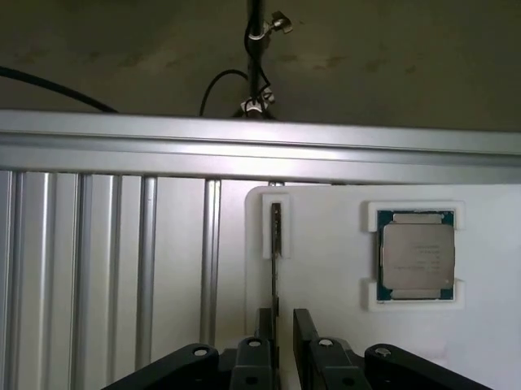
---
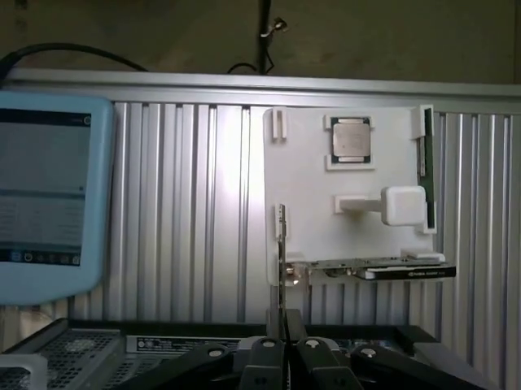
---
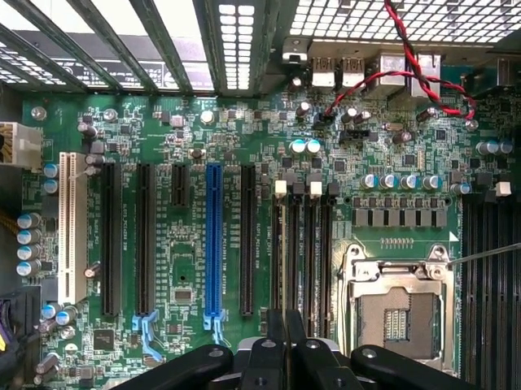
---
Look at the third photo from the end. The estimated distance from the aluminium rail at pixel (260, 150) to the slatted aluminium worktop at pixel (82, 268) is 0.134 metres.
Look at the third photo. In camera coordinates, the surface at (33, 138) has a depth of 0.183 metres.
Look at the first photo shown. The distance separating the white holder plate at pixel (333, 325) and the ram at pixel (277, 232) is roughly 0.073 metres.
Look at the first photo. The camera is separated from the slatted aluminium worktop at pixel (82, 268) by 0.199 metres.
